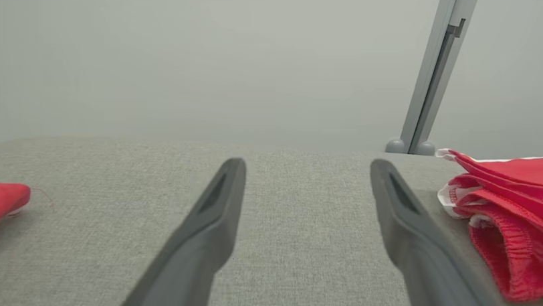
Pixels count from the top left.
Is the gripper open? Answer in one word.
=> Yes
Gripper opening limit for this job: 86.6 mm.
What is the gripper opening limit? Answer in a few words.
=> 86.6 mm
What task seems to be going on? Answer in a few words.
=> Possibly handling or folding red cloth items
Please compute the straight-line distance between the grey post at pixel column 449, row 32 and the spot at column 65, row 238. Round it.
=> 66 cm
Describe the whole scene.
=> Two grey gripper fingers reach over a grey, fabric-like surface with a plain pale wall behind it. A folded red cloth item with white parts lies on the right, and part of another red item shows at the left edge. A grey metal post stands at the back right.
please estimate depth for the grey post at pixel column 449, row 32
Round it.
=> 58 cm
